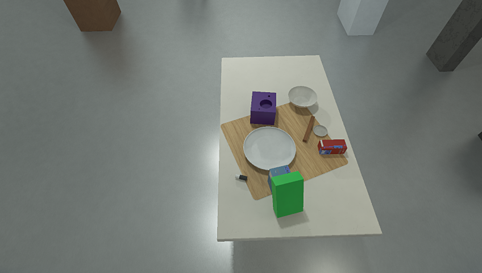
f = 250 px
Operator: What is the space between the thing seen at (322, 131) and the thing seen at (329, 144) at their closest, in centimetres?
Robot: Approx. 3.9 cm.
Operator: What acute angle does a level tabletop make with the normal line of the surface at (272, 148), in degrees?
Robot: Approx. 90°.
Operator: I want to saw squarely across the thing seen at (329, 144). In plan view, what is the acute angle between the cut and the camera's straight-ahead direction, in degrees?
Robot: Approx. 1°.
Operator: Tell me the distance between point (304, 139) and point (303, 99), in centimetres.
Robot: Approx. 22.4 cm.
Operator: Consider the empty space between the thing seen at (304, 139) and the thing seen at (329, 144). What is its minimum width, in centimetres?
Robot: Approx. 4.3 cm.
